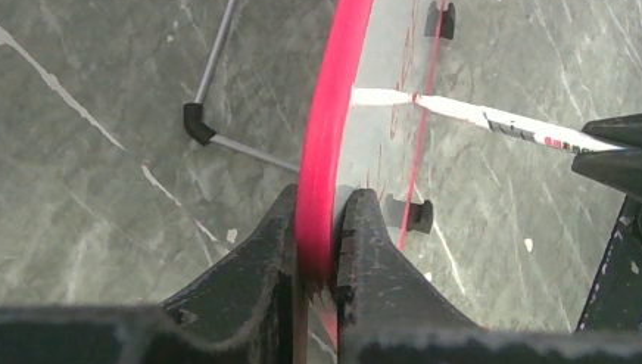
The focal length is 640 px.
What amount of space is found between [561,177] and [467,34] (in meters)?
0.145

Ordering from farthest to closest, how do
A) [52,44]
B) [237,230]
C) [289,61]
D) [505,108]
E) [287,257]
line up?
[505,108], [289,61], [237,230], [52,44], [287,257]

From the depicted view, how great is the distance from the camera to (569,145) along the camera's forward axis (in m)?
0.276

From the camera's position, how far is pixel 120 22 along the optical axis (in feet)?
1.150

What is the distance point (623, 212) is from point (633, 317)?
0.091 m

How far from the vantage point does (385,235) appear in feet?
0.367

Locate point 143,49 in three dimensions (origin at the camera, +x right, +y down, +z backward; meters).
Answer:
(-0.098, -0.074, -0.354)

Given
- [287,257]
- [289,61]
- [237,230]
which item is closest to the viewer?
[287,257]

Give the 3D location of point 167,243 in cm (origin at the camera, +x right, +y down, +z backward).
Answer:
(-7.9, 3.1, -34.0)

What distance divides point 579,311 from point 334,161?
1.477 feet

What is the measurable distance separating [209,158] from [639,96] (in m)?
0.472

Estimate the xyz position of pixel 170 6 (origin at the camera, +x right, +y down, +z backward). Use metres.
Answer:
(-0.088, -0.102, -0.368)

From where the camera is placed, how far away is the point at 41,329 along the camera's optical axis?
0.118ft

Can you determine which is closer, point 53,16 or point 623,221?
point 53,16

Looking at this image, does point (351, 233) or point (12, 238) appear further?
point (12, 238)

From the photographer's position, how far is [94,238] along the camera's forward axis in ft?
1.054

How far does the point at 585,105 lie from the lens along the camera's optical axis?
22.37 inches

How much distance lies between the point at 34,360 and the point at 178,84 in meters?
0.338

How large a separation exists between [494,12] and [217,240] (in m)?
0.325

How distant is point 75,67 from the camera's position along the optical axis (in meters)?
0.333

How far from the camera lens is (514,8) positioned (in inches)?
21.58

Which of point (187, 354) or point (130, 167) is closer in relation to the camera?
point (187, 354)

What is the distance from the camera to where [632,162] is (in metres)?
0.259
